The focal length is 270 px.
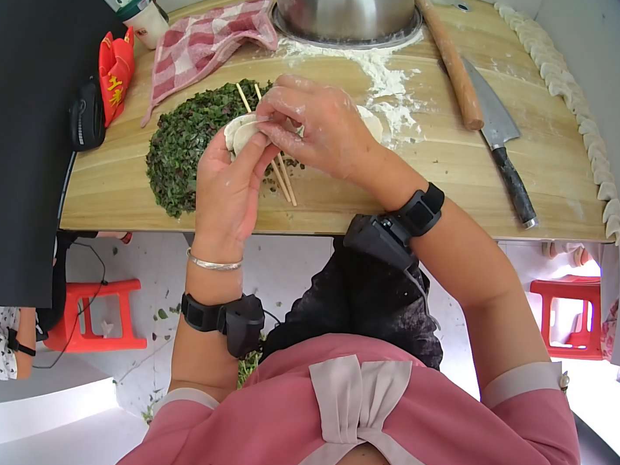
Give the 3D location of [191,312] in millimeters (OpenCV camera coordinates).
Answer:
(-124, 85, 256)

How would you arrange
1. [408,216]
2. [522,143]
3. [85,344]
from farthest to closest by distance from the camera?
[85,344]
[522,143]
[408,216]

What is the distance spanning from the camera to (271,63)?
1.235 feet

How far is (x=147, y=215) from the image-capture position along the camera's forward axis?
351 mm

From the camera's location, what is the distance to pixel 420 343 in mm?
407

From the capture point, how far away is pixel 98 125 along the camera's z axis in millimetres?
375

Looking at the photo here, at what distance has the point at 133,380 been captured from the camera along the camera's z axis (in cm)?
102.0

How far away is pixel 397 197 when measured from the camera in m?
0.239

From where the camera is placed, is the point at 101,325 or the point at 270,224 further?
the point at 101,325

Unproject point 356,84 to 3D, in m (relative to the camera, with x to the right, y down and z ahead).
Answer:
(0.073, -0.217, 0.350)

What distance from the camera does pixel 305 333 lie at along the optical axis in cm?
45.1

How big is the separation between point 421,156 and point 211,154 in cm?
25.3

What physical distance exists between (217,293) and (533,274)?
4.179ft

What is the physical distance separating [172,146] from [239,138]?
0.132 metres

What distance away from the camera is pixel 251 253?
105.5cm

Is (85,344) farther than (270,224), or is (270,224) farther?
(85,344)

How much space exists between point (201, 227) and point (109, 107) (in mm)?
373

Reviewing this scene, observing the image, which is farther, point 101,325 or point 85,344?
point 101,325

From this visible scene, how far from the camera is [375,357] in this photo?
0.334 m

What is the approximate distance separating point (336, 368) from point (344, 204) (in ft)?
0.617

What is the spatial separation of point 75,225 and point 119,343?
797 millimetres

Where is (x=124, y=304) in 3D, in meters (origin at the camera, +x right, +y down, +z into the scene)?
(-0.801, 0.315, 0.935)

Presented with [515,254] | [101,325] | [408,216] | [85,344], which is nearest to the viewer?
[408,216]
